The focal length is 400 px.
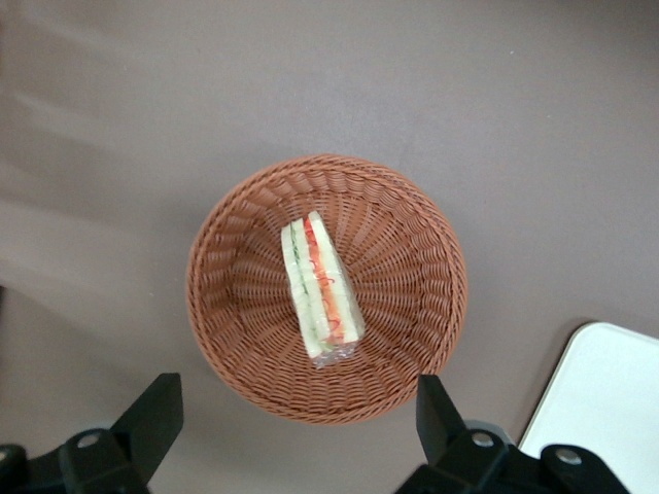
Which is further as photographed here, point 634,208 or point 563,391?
point 563,391

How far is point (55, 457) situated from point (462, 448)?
0.346 feet

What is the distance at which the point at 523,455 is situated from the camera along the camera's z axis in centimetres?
10.6

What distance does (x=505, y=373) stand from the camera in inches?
19.23

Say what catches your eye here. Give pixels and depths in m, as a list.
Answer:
- sandwich (320, 289): 0.369 m
- basket (412, 308): 0.460 m

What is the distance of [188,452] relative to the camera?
20.23 inches

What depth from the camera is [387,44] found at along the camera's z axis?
0.421 metres

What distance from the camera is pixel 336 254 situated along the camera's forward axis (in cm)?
39.7

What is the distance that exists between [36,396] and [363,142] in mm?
512

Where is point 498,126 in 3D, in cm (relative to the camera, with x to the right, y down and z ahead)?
(18.2, -13.8, 43.4)

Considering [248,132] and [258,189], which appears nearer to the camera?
[258,189]

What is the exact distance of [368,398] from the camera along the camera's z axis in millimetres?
449

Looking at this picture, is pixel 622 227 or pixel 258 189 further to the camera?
pixel 622 227

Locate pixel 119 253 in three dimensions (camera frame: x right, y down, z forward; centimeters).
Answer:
(-24.9, 0.1, 46.6)

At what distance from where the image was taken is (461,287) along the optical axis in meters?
0.408

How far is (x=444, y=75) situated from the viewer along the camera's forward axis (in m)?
0.425

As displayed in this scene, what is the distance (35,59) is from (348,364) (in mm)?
482

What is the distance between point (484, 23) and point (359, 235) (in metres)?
0.258
